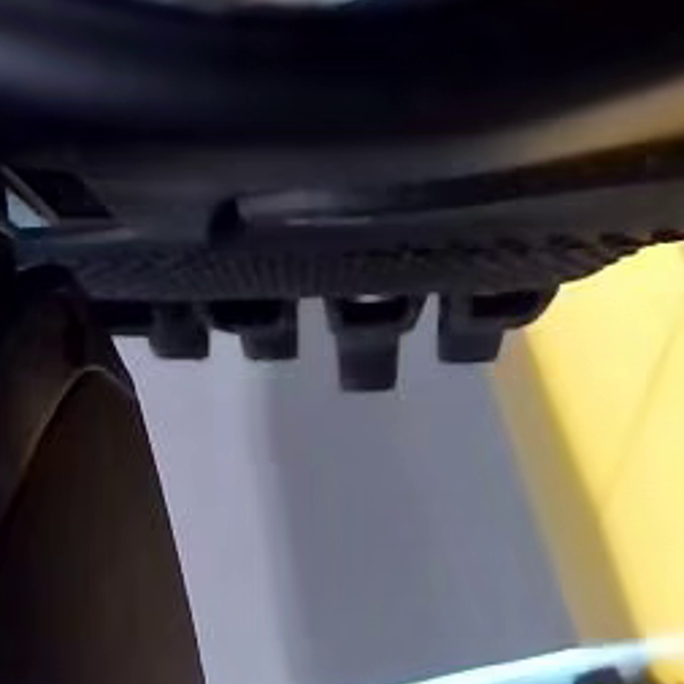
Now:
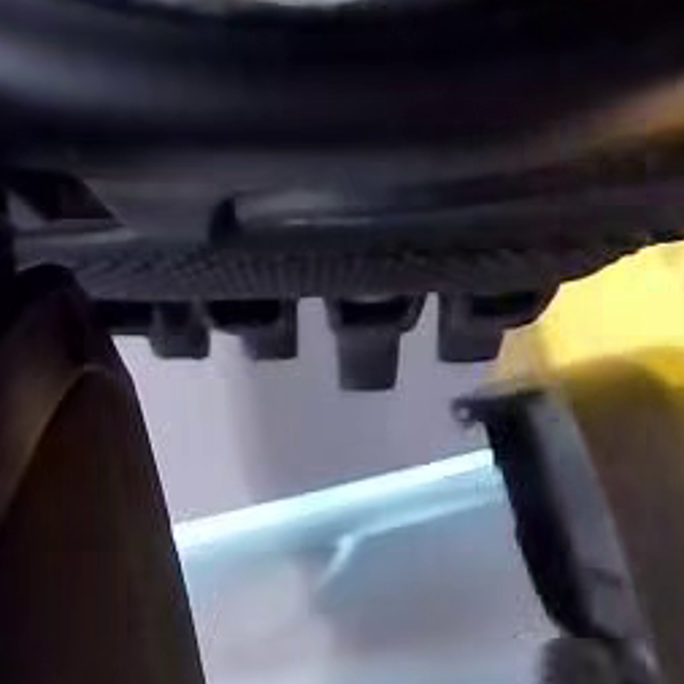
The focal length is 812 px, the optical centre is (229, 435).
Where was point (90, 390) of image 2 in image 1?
on the gripper
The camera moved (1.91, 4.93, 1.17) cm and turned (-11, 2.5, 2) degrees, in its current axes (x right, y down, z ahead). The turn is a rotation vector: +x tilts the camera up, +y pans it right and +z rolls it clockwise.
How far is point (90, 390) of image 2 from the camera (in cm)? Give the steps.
Match in image 1: it moves with the camera, so can't triangulate
Depth by eye ≈ 6.8 cm
